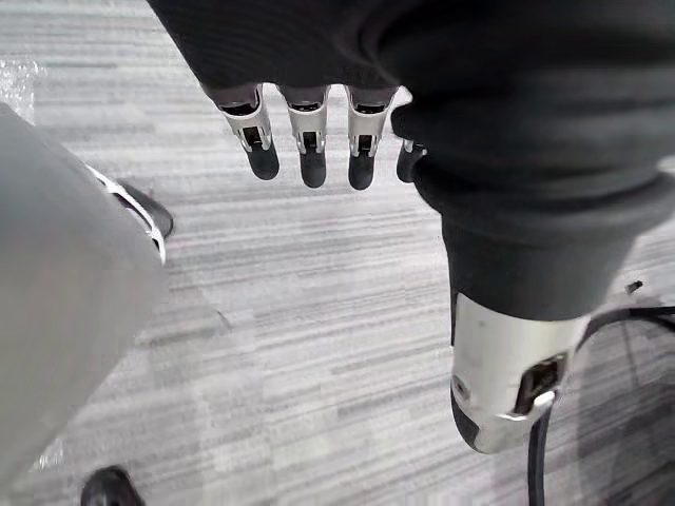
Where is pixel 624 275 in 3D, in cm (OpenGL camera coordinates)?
(60.5, -2.7, -69.3)

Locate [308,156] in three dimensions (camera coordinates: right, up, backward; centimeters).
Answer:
(-2.2, 6.2, -18.7)

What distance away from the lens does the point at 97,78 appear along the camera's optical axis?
482 mm

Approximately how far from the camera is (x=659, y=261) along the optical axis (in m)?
0.731

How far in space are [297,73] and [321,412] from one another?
489mm

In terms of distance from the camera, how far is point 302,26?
0.226 ft

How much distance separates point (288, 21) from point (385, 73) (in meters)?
0.024

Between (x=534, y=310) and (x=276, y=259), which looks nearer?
(x=534, y=310)

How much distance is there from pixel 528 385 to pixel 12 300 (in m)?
0.187

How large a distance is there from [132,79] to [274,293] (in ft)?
1.310

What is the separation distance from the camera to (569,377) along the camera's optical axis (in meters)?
0.614

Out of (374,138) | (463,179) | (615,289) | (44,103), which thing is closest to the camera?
(463,179)

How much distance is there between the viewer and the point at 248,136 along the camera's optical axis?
0.153 metres

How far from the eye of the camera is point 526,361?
2.82 inches

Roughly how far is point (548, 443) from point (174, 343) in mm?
659

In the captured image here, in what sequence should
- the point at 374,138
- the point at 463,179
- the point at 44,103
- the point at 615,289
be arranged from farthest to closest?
the point at 615,289
the point at 44,103
the point at 374,138
the point at 463,179

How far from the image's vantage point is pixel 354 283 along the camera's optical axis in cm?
53.4

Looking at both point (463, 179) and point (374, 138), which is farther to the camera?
point (374, 138)

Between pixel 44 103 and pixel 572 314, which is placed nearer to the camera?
pixel 572 314

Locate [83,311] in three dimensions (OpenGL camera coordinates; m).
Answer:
(-0.141, -0.026, -0.172)

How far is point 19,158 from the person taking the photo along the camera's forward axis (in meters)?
0.139

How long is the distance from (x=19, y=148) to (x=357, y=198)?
18.10 inches

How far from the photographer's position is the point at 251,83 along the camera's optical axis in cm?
10.1
